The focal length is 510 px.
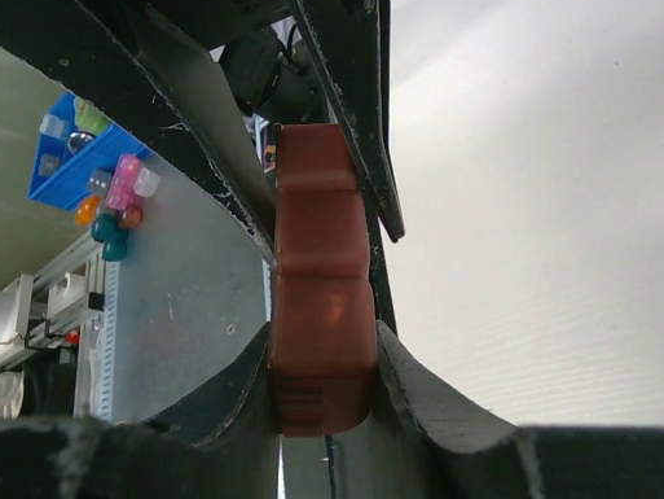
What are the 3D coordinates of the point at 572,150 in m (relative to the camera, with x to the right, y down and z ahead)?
(0.181, -0.074, 0.383)

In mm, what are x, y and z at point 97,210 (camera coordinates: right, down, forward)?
(-376, -62, 810)

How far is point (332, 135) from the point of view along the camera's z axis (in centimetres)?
15.5

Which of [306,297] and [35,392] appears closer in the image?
[306,297]

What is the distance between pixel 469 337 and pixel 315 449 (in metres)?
0.18

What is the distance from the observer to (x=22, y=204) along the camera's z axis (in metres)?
1.71

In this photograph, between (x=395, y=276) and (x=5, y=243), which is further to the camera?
(x=5, y=243)

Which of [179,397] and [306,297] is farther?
[179,397]

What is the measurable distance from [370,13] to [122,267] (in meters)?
0.79

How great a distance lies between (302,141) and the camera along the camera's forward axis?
153mm

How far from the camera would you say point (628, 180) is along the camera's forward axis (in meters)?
0.35

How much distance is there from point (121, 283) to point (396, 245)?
52.1 cm

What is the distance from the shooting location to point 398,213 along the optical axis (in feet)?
0.52

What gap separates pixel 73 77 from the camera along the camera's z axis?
0.362ft

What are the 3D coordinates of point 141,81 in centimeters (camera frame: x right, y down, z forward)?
(-4.3, -3.8, 11.5)

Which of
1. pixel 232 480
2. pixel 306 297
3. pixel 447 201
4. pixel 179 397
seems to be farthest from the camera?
pixel 179 397

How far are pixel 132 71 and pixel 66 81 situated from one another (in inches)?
0.56

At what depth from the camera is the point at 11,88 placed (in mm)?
1403

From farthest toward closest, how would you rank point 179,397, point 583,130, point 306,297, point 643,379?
point 179,397
point 583,130
point 643,379
point 306,297

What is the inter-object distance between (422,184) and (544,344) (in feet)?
0.59

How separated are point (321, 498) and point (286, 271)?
1.258 feet

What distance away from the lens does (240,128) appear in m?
0.17

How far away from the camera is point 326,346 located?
0.11m
